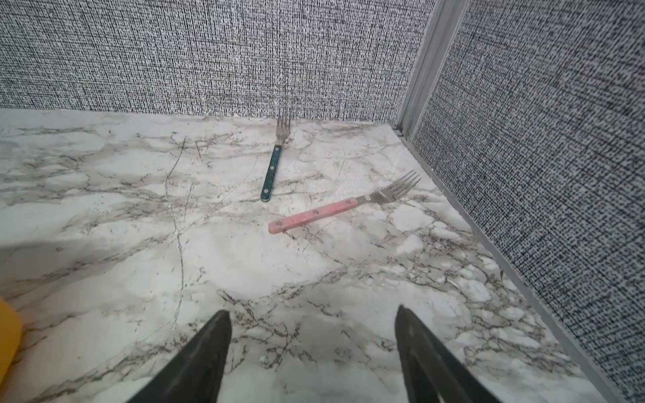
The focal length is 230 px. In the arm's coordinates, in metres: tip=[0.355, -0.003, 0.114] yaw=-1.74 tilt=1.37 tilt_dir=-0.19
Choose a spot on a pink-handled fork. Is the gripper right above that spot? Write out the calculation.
Pink-handled fork: at (393, 192)
Going straight down, the gripper lands at: (301, 394)
Error right in the image ≈ 0.122 m
Error up in the image ≈ 0.221 m
Image right, in the arm's axes = (cos(yaw), sin(yaw)) = (cos(-1.74), sin(-1.74)) = (-0.168, -0.986)
Image up, in the arm's axes = (-sin(yaw), cos(yaw)) = (0.986, -0.168)
Move = error right · image right + error up · image up = 0.122 · (-0.168, -0.986) + 0.221 · (0.986, -0.168) = (0.197, -0.157) m
Goal = tip + move = (0.355, -0.003) + (0.197, -0.157) = (0.552, -0.160) m
Distance to move = √(0.197² + (-0.157)²) = 0.252 m
Lined up (within 0.02 m)? 0.252 ≥ 0.02, so no
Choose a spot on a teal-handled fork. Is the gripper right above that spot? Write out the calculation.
Teal-handled fork: at (283, 128)
Going straight down, the gripper lands at: (301, 394)
Error right in the image ≈ -0.056 m
Error up in the image ≈ 0.364 m
Image right, in the arm's axes = (cos(yaw), sin(yaw)) = (cos(-1.74), sin(-1.74)) = (-0.168, -0.986)
Image up, in the arm's axes = (-sin(yaw), cos(yaw)) = (0.986, -0.168)
Move = error right · image right + error up · image up = -0.056 · (-0.168, -0.986) + 0.364 · (0.986, -0.168) = (0.368, -0.006) m
Goal = tip + move = (0.355, -0.003) + (0.368, -0.006) = (0.723, -0.009) m
Distance to move = √(0.368² + (-0.006)²) = 0.368 m
Lined up (within 0.02 m)? 0.368 ≥ 0.02, so no
